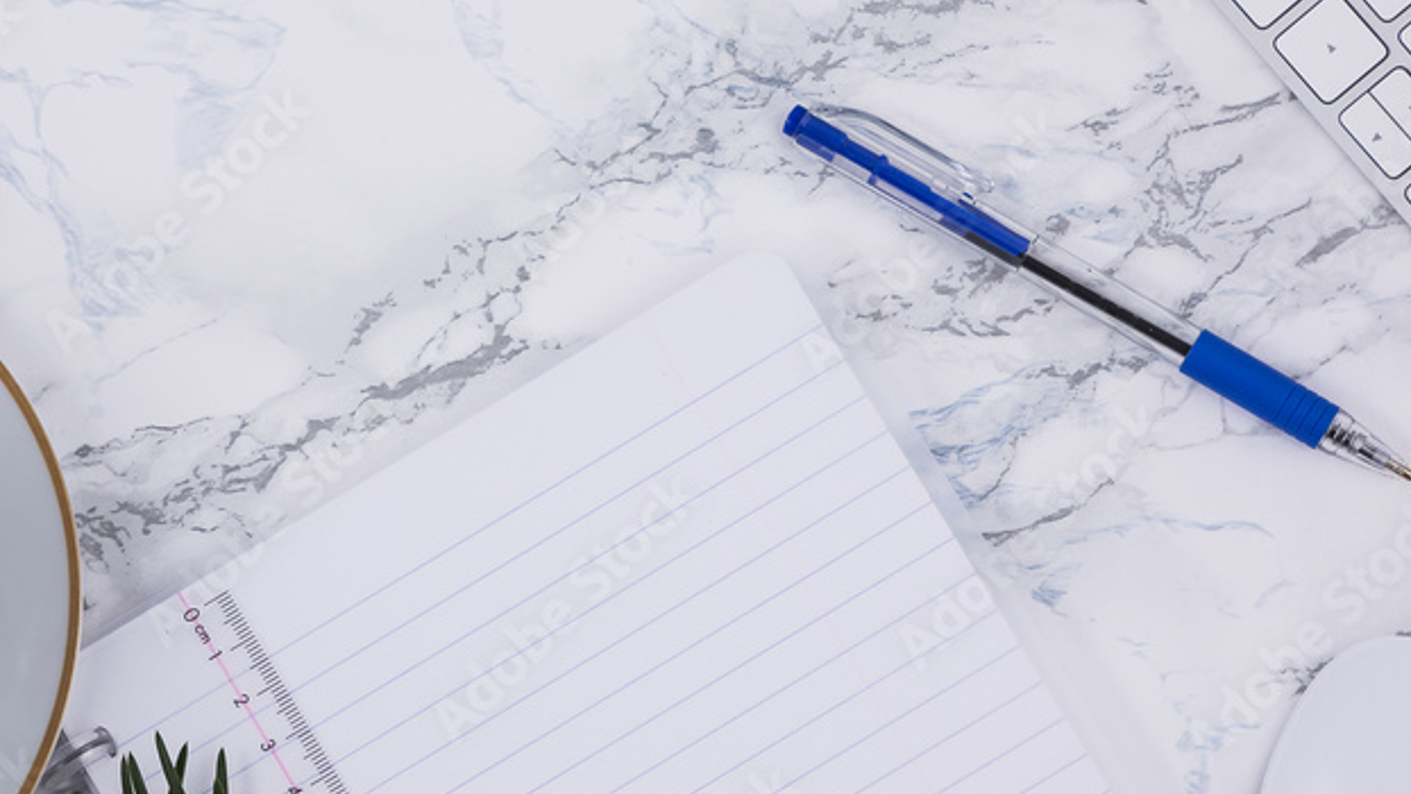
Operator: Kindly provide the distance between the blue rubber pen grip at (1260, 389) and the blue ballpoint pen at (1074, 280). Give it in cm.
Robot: Somewhere around 4.2 centimetres.
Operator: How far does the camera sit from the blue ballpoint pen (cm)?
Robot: That's 49.2 centimetres.
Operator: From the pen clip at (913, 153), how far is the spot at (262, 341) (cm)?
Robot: Roughly 13.8 centimetres in a straight line.
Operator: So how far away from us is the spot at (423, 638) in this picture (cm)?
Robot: About 47.7 centimetres.
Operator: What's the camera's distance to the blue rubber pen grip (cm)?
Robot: Somewhere near 48.6 centimetres.
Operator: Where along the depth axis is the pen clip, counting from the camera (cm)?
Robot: 49.1 centimetres, roughly.
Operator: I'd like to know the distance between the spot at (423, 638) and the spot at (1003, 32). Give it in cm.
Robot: The distance is about 17.2 centimetres.
